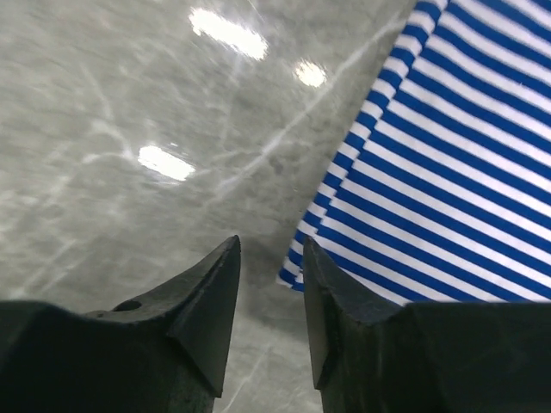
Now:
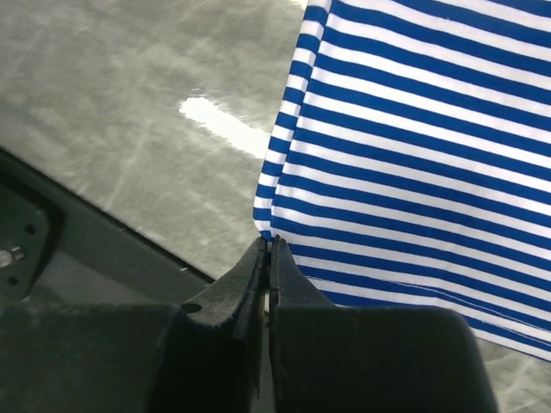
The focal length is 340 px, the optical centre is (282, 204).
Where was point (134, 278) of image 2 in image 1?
out of view
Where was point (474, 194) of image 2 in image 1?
out of view
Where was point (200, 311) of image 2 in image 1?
on the gripper
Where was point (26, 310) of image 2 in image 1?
on the gripper
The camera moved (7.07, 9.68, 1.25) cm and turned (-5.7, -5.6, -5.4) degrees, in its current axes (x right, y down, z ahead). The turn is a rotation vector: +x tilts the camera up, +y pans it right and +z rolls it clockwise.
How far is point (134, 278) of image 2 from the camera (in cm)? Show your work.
In image 1: out of view, so can't triangulate
Estimated depth ~ 19.8 cm
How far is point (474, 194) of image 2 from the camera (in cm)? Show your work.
In image 1: out of view, so can't triangulate
Estimated depth ~ 15.0 cm
